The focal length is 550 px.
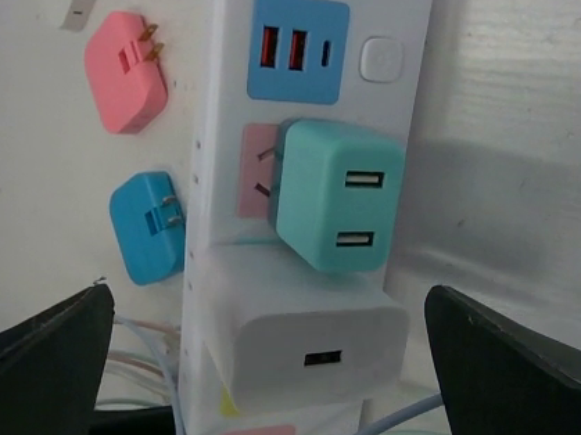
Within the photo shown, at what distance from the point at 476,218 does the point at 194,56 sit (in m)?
0.18

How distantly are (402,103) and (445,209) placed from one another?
0.158 feet

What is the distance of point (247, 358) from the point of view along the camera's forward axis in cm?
14.6

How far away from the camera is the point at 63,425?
0.370 feet

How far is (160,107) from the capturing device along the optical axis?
1.069ft

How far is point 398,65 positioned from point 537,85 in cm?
4.8

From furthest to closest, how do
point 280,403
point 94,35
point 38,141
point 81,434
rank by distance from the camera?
point 38,141
point 94,35
point 280,403
point 81,434

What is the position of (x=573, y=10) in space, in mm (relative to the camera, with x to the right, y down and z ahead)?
(91, -67, 179)

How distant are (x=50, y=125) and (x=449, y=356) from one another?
39.4 cm

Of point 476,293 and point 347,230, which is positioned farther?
point 476,293

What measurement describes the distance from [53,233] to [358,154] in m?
0.38

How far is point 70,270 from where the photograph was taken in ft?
1.45

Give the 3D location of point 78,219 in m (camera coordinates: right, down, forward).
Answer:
(-0.166, 0.002, 0.420)

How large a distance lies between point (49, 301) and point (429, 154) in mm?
390

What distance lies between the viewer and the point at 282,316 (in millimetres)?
145

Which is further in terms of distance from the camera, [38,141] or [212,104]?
[38,141]

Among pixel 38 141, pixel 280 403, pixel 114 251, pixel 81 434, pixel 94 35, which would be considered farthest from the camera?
pixel 38 141

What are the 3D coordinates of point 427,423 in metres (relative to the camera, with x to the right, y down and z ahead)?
(0.059, 0.089, 0.234)

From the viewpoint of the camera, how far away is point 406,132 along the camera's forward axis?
199 mm

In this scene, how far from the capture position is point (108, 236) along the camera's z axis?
1.291 ft

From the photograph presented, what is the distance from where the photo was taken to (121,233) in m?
0.35

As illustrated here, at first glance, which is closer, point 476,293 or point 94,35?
point 476,293

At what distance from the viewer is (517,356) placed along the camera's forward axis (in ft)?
0.31
